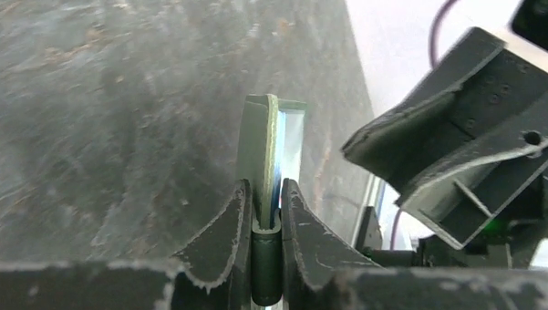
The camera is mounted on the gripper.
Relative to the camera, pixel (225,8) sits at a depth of 0.279m.
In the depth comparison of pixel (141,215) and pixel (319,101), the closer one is pixel (141,215).
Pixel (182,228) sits 0.219m from the camera.
